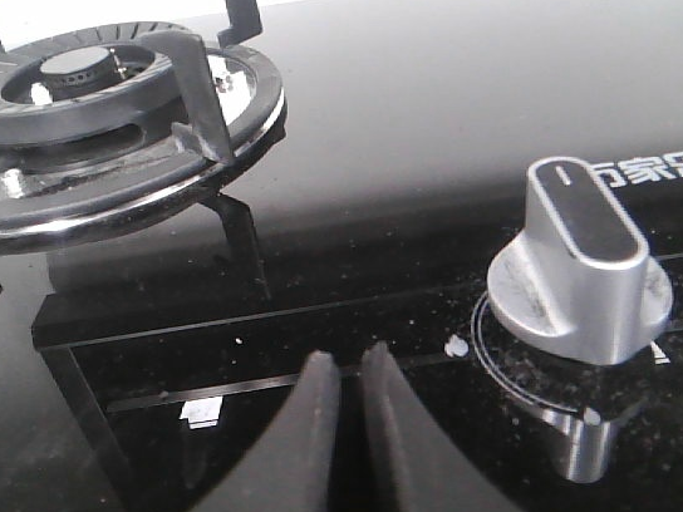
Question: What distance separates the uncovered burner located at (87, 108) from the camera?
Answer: 10.6 inches

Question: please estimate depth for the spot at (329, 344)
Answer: 7.2 inches

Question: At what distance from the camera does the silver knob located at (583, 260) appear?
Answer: 5.6 inches

